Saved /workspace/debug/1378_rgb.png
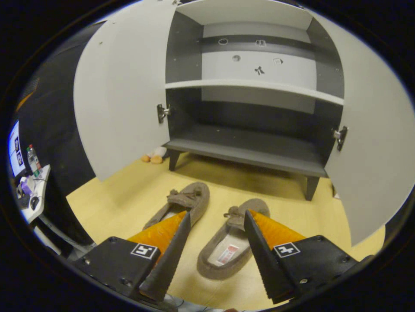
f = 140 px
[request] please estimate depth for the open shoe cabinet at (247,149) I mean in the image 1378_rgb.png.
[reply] 35.2 centimetres
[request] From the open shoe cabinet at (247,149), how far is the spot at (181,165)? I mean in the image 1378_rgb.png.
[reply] 25.9 centimetres
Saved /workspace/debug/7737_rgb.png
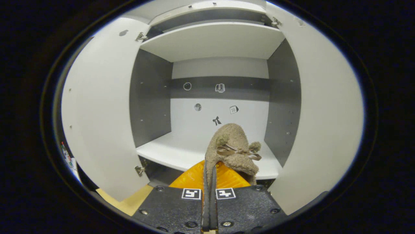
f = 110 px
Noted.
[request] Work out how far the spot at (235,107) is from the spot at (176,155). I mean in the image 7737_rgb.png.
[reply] 33.0 centimetres
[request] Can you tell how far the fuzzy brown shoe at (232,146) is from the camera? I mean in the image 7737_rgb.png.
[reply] 14.0 centimetres
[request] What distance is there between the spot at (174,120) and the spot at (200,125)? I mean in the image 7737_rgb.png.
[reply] 15.0 centimetres
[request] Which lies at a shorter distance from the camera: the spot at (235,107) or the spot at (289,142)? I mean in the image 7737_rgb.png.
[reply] the spot at (289,142)
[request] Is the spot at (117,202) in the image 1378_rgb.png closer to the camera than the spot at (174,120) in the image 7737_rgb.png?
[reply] yes
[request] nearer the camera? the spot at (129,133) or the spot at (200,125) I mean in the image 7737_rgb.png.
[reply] the spot at (129,133)
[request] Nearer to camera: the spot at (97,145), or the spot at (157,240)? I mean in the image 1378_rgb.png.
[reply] the spot at (157,240)
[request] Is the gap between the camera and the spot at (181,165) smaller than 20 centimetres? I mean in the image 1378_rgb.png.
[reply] no
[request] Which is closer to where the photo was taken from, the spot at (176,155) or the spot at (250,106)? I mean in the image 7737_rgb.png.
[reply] the spot at (176,155)
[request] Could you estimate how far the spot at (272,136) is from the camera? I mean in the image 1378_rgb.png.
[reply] 45.5 centimetres
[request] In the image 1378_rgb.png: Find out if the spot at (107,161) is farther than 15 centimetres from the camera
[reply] yes
